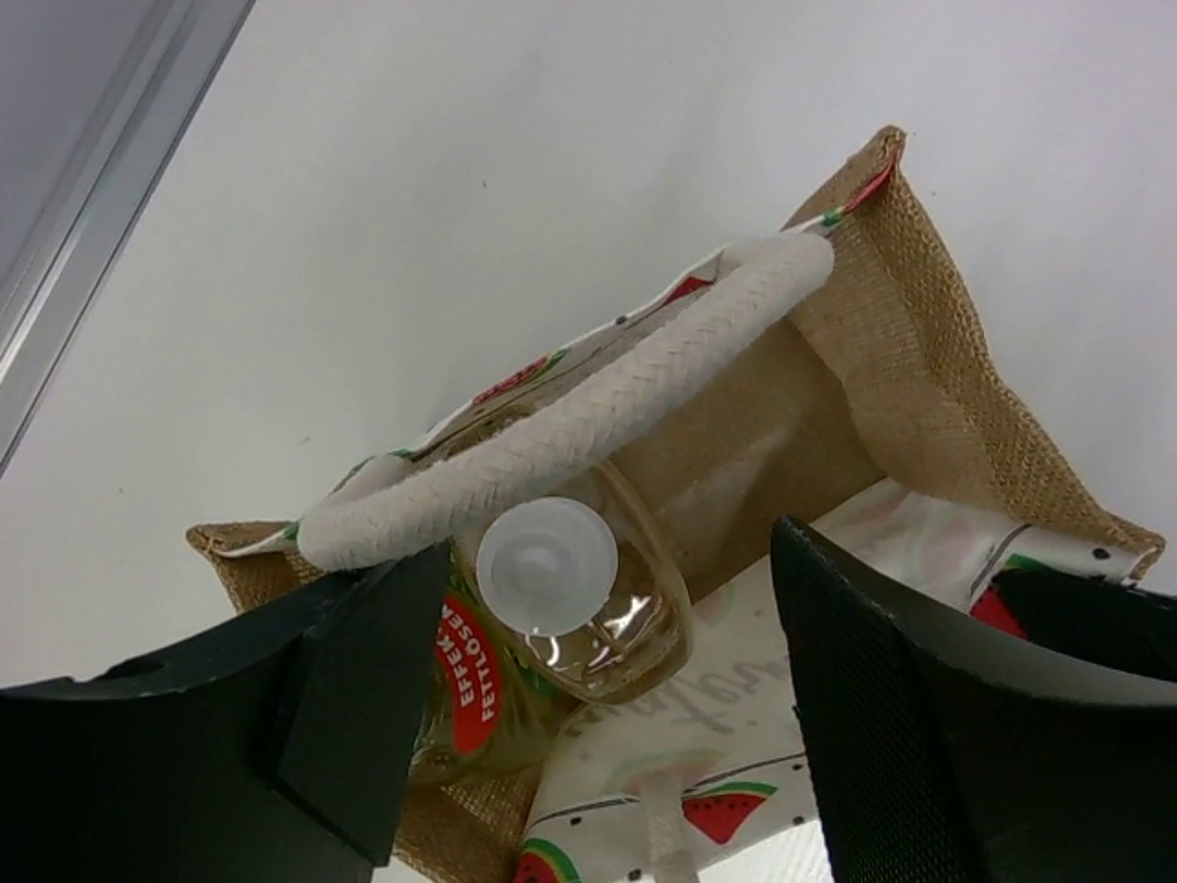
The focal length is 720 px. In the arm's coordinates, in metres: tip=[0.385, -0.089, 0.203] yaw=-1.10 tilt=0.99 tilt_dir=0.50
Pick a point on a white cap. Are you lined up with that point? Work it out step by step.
White cap: at (545, 569)
Spot straight below the gripper: (604, 534)
Gap right in the picture ~ -0.013 m
Gap up in the picture ~ -0.007 m
Picture right, in the arm's axes = (cos(yaw), sin(yaw)) = (cos(-1.10), sin(-1.10)) = (0.454, -0.891)
Picture up, in the arm's axes = (-sin(yaw), cos(yaw)) = (0.891, 0.454)
Move = gap right * picture right + gap up * picture up = -0.013 * (0.454, -0.891) + (-0.007) * (0.891, 0.454) = (-0.012, 0.008) m
New position = tip + move = (0.385, -0.089) + (-0.012, 0.008) = (0.373, -0.081) m
Distance to move = sqrt((-0.012)**2 + 0.008**2) = 0.014 m
Lined up (within 0.02 m)? 0.014 < 0.02, so yes
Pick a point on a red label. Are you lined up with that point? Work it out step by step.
Red label: at (480, 707)
Spot straight below the gripper: (604, 534)
Gap right in the picture ~ -0.036 m
Gap up in the picture ~ -0.046 m
Picture right, in the arm's axes = (cos(yaw), sin(yaw)) = (cos(-1.10), sin(-1.10)) = (0.454, -0.891)
Picture up, in the arm's axes = (-sin(yaw), cos(yaw)) = (0.891, 0.454)
Move = gap right * picture right + gap up * picture up = -0.036 * (0.454, -0.891) + (-0.046) * (0.891, 0.454) = (-0.057, 0.011) m
New position = tip + move = (0.385, -0.089) + (-0.057, 0.011) = (0.328, -0.078) m
Distance to move = sqrt((-0.057)**2 + 0.011**2) = 0.058 m
Lined up (within 0.02 m)? 0.058 >= 0.02, so no
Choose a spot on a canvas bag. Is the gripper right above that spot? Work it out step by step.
Canvas bag: at (872, 385)
Spot straight below the gripper: (604, 534)
Gap right in the picture ~ 0.087 m
Gap up in the picture ~ 0.050 m
Picture right, in the arm's axes = (cos(yaw), sin(yaw)) = (cos(-1.10), sin(-1.10)) = (0.454, -0.891)
Picture up, in the arm's axes = (-sin(yaw), cos(yaw)) = (0.891, 0.454)
Move = gap right * picture right + gap up * picture up = 0.087 * (0.454, -0.891) + 0.050 * (0.891, 0.454) = (0.084, -0.055) m
New position = tip + move = (0.385, -0.089) + (0.084, -0.055) = (0.469, -0.144) m
Distance to move = sqrt(0.084**2 + (-0.055)**2) = 0.100 m
Lined up (within 0.02 m)? 0.100 >= 0.02, so no
